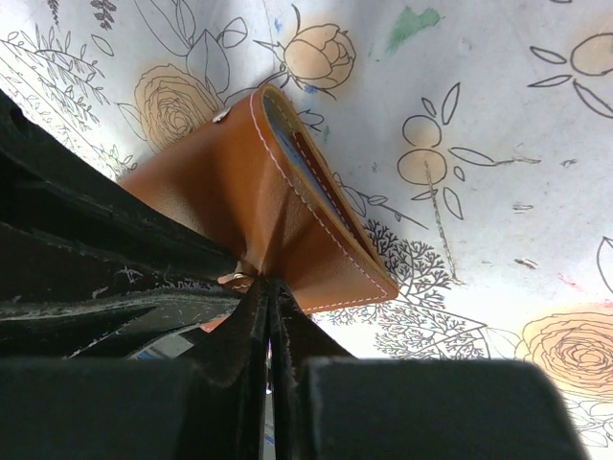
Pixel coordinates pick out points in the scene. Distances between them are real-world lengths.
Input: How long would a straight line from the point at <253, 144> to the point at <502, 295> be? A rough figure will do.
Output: 9 centimeters
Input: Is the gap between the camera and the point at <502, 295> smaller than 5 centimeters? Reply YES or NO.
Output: NO
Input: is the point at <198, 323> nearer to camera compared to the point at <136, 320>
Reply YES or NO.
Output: NO
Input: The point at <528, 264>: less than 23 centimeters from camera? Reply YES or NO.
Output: YES
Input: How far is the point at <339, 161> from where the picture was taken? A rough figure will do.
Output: 12 centimeters
